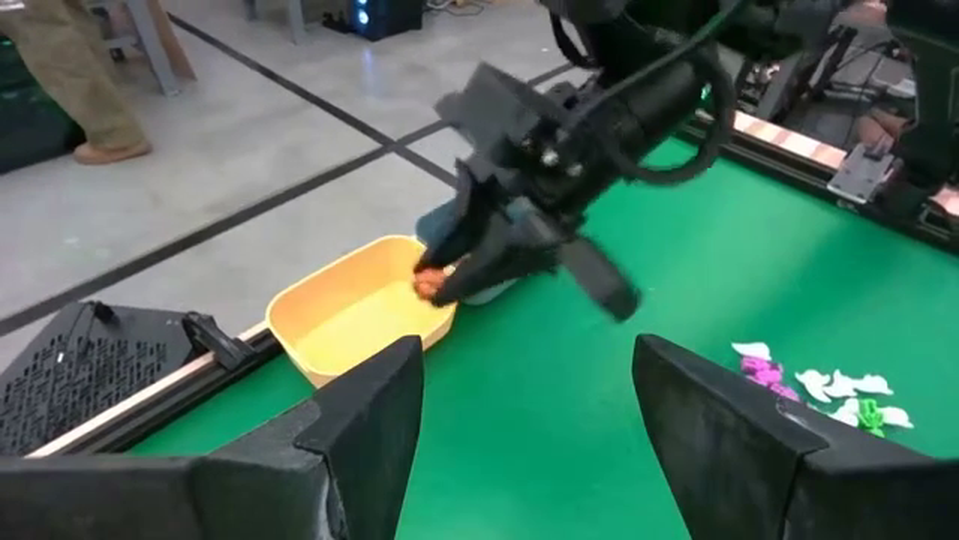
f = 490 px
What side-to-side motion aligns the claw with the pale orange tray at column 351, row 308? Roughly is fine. 139 mm left.
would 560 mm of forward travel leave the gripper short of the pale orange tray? No.
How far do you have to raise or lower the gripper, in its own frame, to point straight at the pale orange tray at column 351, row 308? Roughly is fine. 133 mm down.
